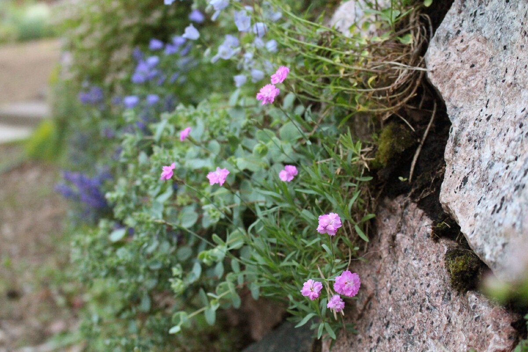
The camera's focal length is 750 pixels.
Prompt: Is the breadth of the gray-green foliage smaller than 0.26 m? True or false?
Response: false

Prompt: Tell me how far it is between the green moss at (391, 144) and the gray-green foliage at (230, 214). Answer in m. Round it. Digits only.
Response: 0.21

